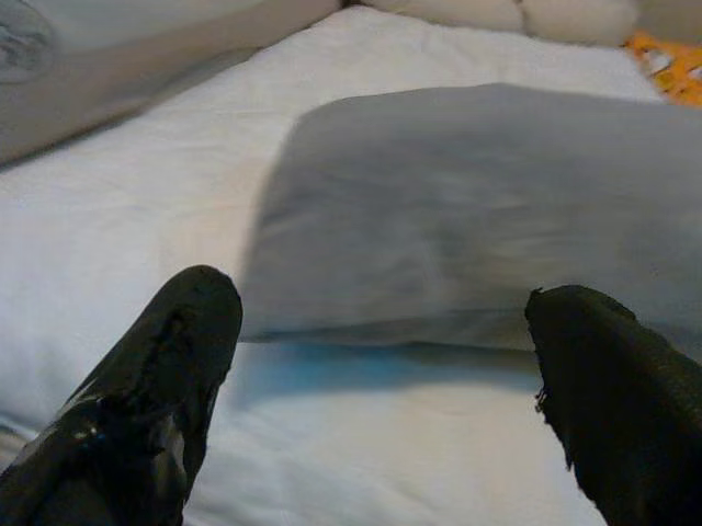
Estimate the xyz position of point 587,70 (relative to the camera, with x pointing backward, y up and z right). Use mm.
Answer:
(-859, 376, 461)

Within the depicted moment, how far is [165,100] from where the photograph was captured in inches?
23.08

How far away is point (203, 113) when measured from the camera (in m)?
0.569

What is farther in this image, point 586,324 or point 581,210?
point 581,210

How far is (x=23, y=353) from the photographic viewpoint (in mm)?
284

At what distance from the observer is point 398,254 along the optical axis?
194 mm

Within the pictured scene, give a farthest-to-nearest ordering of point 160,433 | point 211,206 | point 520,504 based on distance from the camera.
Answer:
point 211,206 > point 520,504 > point 160,433

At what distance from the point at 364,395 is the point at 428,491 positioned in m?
0.066

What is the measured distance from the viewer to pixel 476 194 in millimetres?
193

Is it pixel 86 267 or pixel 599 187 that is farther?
pixel 86 267

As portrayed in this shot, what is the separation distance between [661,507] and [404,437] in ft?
0.689

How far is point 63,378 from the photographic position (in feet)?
0.905

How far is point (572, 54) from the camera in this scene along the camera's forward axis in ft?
3.059

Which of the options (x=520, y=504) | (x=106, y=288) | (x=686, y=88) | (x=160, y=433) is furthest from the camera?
(x=686, y=88)

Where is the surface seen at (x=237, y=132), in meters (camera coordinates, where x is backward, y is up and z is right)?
(-0.537, 0.158, -0.140)

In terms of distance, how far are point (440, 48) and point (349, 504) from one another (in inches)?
33.98

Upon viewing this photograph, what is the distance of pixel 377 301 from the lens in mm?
202

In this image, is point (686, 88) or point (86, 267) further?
point (686, 88)

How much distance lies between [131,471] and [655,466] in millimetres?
72

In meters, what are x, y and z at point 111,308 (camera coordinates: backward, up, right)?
(-0.309, -0.033, -0.169)

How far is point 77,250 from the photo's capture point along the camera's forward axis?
0.345m

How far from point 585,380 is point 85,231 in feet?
1.275

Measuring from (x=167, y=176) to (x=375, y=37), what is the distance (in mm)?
624
